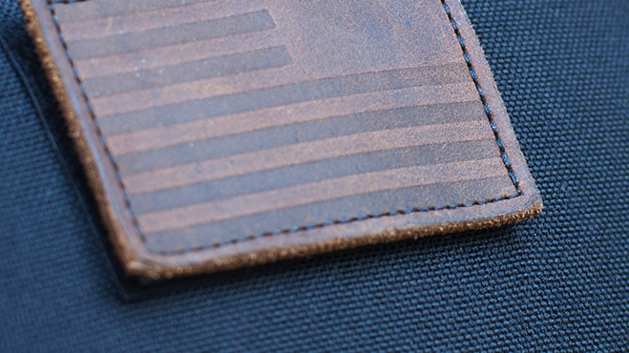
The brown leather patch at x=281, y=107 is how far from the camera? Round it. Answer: 30 centimetres
